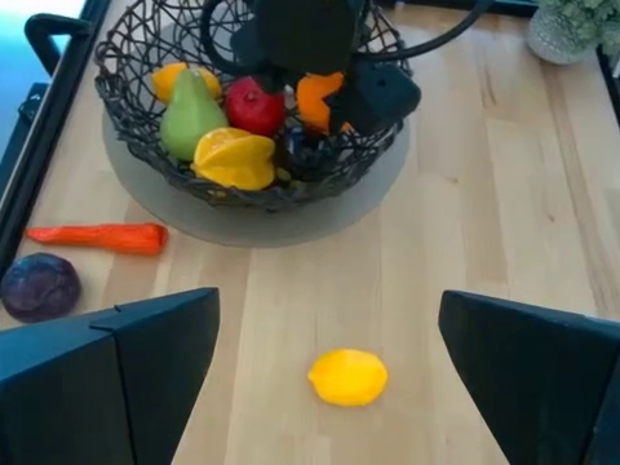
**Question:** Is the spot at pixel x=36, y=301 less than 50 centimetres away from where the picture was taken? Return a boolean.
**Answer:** True

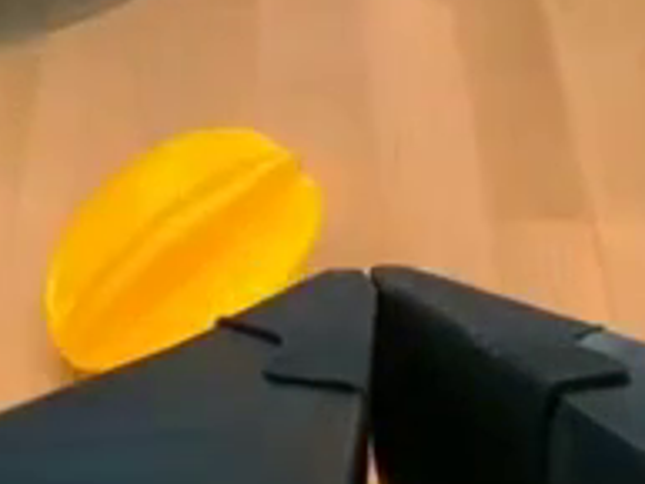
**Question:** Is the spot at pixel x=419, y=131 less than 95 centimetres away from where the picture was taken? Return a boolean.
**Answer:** True

